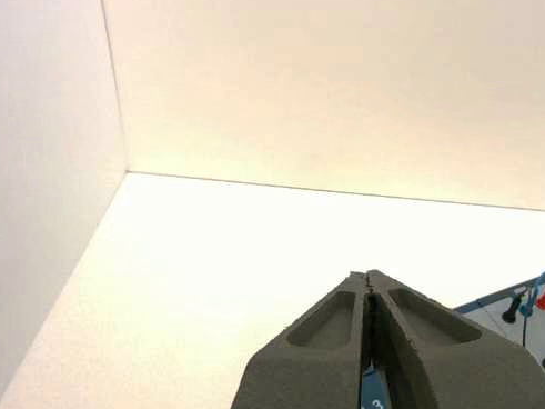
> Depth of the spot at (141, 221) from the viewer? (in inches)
About 26.5 inches.
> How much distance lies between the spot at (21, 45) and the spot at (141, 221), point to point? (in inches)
About 10.5 inches.
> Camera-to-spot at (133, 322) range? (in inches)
That's 21.5 inches.
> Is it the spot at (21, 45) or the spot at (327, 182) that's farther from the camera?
The more distant is the spot at (327, 182).
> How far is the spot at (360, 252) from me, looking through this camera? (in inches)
The spot at (360, 252) sits about 24.8 inches away.
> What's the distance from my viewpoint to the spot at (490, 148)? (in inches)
25.8 inches from the camera.
